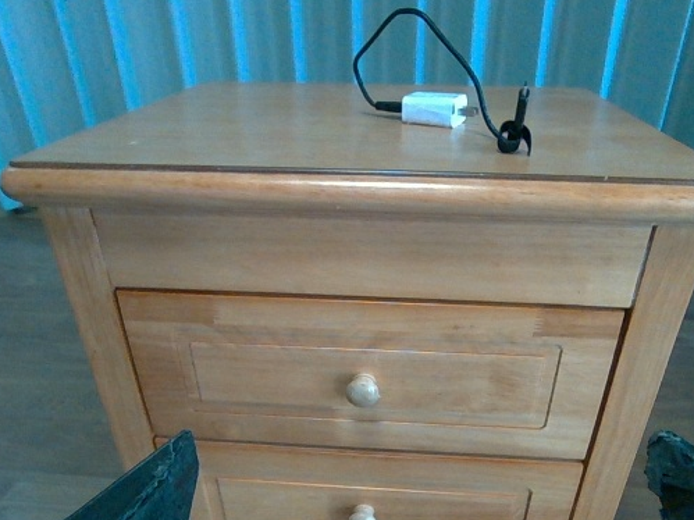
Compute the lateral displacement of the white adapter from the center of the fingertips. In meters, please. My estimate is 0.04 meters right.
